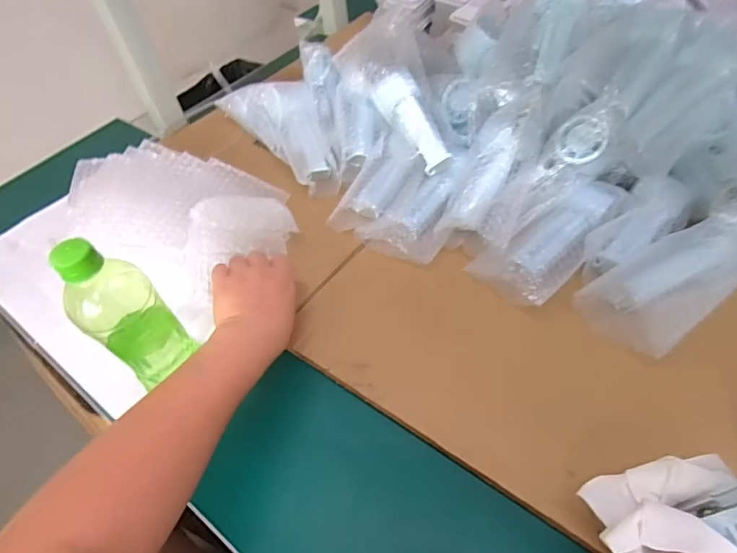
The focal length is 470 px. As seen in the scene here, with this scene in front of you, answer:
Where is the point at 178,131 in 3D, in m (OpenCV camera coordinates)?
(-0.315, -0.242, 0.790)

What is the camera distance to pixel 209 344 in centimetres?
41.8

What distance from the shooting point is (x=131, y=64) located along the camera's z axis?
27.66 inches

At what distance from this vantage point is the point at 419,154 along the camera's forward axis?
1.934ft

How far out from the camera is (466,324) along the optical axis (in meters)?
0.51

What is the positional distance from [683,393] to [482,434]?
17.7cm

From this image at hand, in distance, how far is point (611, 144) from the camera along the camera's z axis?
518mm

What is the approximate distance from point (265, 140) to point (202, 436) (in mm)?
470

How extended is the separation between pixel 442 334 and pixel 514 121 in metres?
0.27

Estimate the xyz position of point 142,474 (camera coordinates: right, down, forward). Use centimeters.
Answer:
(-14.8, 13.0, 31.2)

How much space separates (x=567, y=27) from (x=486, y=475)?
0.52 m

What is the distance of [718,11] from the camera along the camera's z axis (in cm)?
80.3

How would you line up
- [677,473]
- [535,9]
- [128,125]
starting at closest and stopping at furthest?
[677,473] < [535,9] < [128,125]

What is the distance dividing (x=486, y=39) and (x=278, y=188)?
346 millimetres

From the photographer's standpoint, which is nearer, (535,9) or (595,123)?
(595,123)

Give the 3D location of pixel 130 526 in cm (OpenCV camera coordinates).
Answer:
(-14.9, 15.7, 29.9)

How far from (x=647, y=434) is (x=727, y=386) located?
3.78 inches

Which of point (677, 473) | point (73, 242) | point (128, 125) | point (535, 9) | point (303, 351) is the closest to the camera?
point (677, 473)

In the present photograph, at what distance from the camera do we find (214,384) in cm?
38.7

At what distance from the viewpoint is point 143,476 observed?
0.31 meters

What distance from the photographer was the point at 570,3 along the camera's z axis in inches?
21.88

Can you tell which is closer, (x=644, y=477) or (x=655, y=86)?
(x=644, y=477)

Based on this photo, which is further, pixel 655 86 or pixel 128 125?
pixel 128 125
